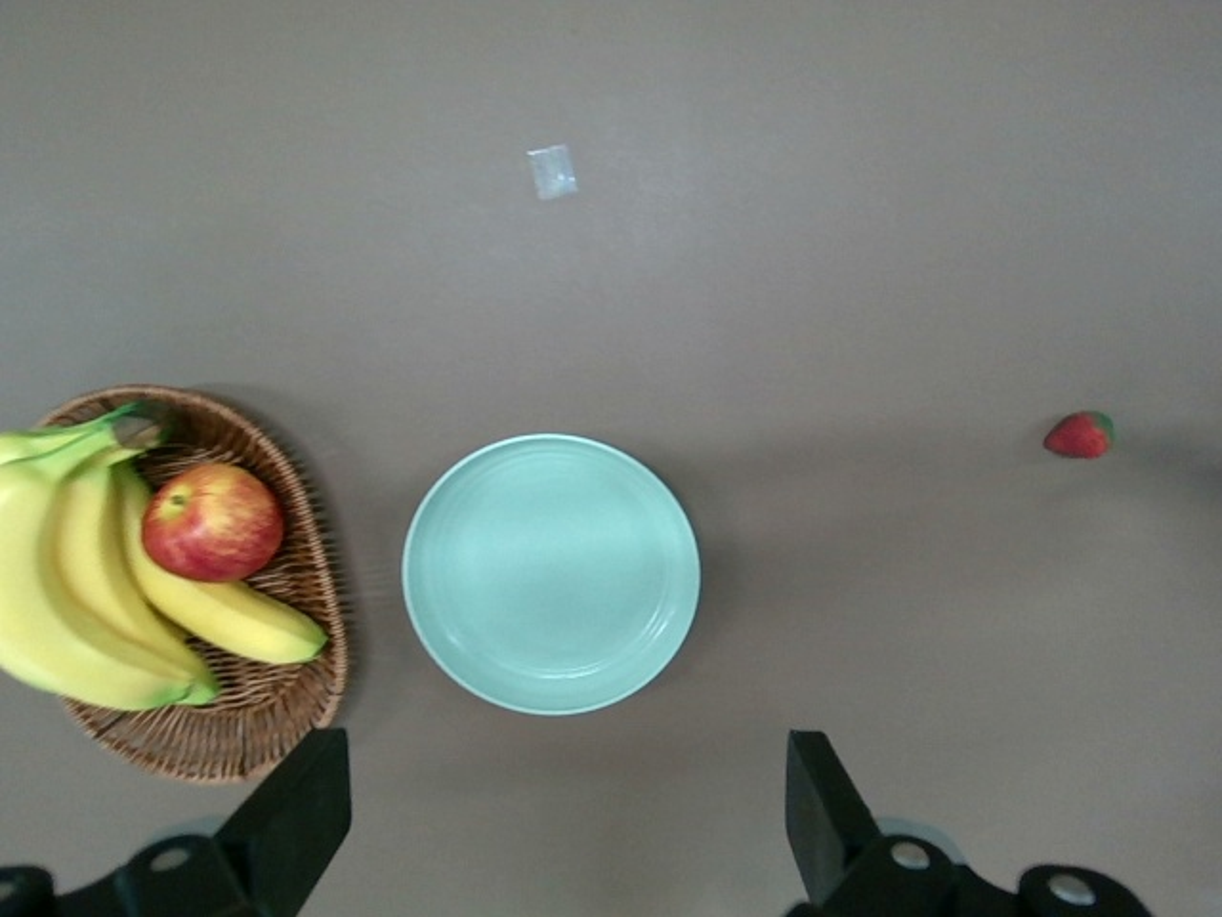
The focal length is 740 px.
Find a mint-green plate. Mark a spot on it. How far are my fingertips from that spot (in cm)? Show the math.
Where the fingertips would meet: pixel (570, 746), depth: about 16.4 cm
Mint-green plate: pixel (554, 562), depth: about 51.6 cm
Ahead = object depth - fingertip depth = 51.6 - 16.4 = 35.2 cm
Right of the fingertips: about -3.3 cm
Down from the fingertips: about 0.4 cm
Straight-line distance = sqrt(ahead^2 + right^2 + down^2) = sqrt(35.2^2 + (-3.3)^2 + 0.4^2) = 35.4 cm
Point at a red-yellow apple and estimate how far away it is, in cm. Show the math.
Pixel: (214, 520)
Opposite edges: (168, 570), (258, 480)
Apparent size = sqrt((258 - 168)^2 + (570 - 480)^2) = 127 px
Real size: about 7.4 cm
Distance from the camera = focal length * real size / apparent size = 740 * 7.4 / 127 = 43.1 cm
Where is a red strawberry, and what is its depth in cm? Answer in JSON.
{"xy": [1083, 434], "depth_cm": 47.8}
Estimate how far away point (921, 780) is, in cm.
55.6
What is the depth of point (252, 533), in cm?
45.8
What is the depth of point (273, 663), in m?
0.53
